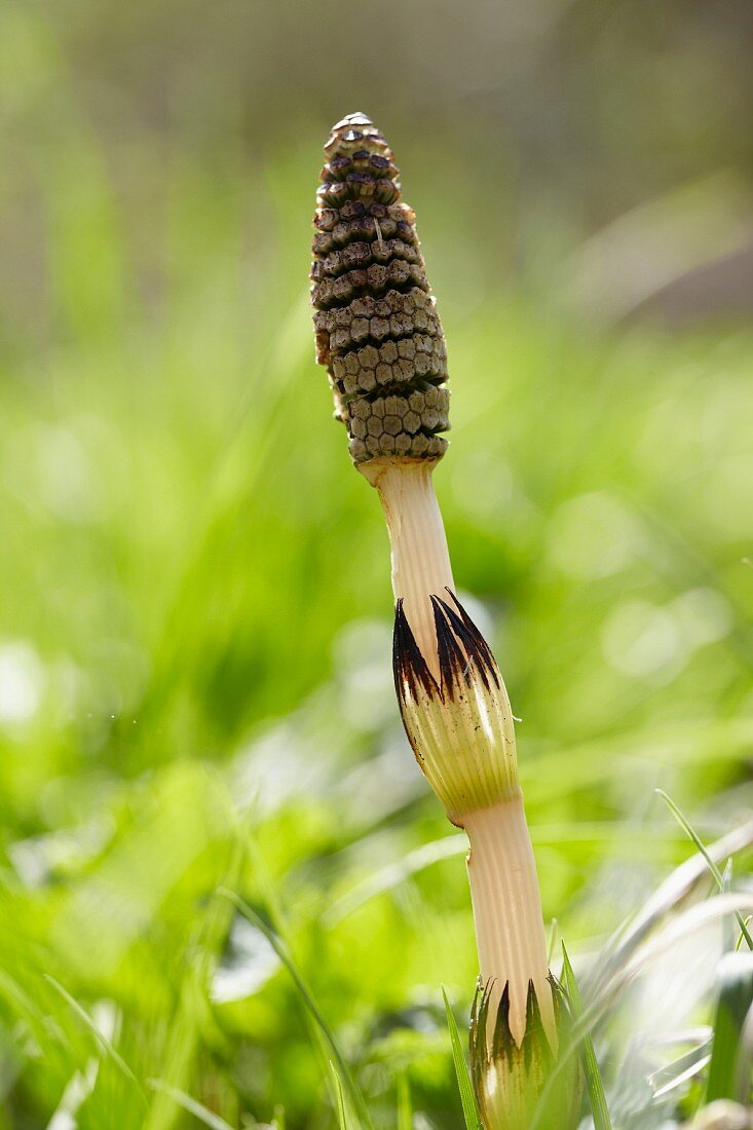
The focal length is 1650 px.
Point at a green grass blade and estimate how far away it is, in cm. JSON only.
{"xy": [705, 855], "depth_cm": 15.3}
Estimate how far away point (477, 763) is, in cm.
14.8
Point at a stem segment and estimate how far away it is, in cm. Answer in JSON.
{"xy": [509, 911], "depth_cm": 14.9}
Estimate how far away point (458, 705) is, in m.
0.15
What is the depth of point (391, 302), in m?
0.15
